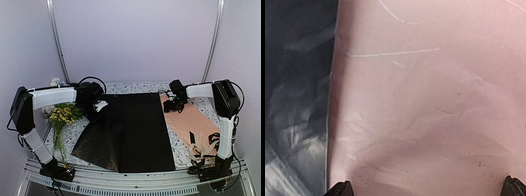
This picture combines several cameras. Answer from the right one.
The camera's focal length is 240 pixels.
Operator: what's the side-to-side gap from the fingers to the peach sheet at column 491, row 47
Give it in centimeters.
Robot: right: 2.7 cm
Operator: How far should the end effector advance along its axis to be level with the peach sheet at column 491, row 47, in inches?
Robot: 1.1 in
